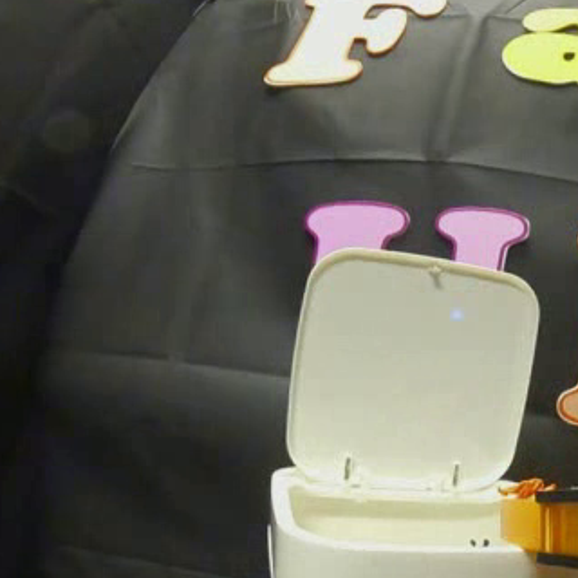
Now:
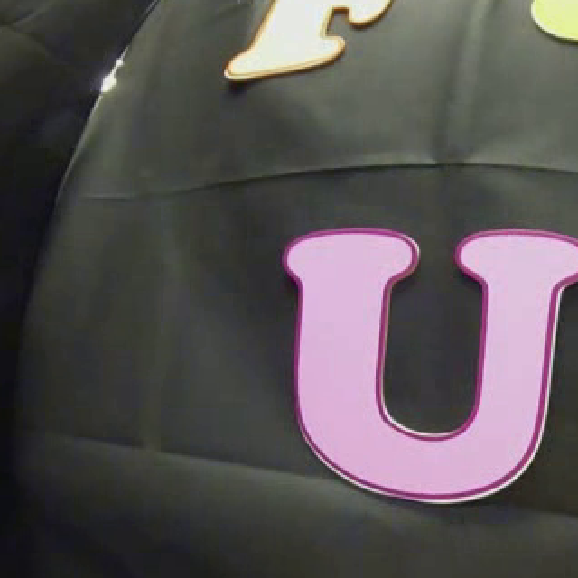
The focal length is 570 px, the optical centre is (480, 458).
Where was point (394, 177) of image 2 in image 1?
[394, 168]
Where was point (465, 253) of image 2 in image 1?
[441, 221]
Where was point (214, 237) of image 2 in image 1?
[244, 203]
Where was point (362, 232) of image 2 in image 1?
[367, 204]
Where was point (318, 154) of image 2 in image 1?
[336, 147]
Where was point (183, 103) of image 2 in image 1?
[222, 97]
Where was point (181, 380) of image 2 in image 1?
[209, 307]
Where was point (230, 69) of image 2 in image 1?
[268, 77]
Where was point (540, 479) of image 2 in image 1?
hidden
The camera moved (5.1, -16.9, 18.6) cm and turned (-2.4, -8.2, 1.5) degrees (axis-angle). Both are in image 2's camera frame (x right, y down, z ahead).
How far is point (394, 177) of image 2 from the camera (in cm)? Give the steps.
Same point in image 1: (394, 168)
Lens distortion: too large to triangulate
Depth ≈ 50.6 cm
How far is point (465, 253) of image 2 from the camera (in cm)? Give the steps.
Same point in image 1: (441, 221)
Lens distortion: too large to triangulate
Depth ≈ 50.3 cm
